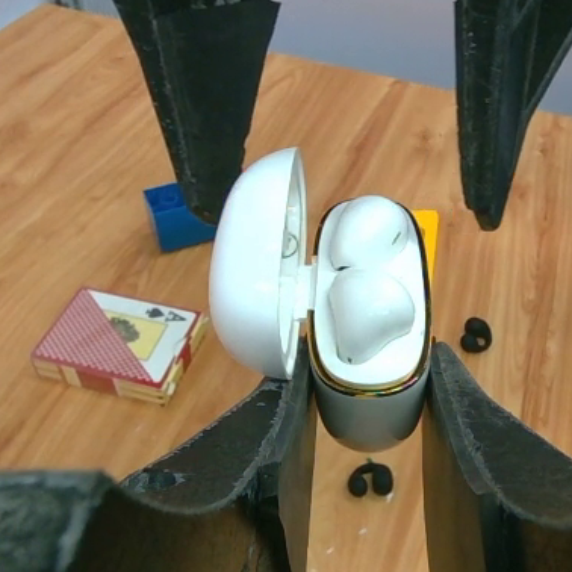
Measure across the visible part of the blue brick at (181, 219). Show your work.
Actual span ≈ 4.9 cm
Opposite edges: (172, 184), (188, 245)
Span in the image = √((188 - 172)² + (245 - 184)²) = 63 px
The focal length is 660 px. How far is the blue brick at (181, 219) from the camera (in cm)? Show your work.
Distance = focal length × actual span / span in the image = 660 × 4.9 / 63 = 51.3 cm
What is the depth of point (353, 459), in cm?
40.1
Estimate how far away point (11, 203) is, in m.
0.54
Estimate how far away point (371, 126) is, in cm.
66.4
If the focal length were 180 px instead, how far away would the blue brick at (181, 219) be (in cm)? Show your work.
Distance = focal length × actual span / span in the image = 180 × 4.9 / 63 = 14.0 cm
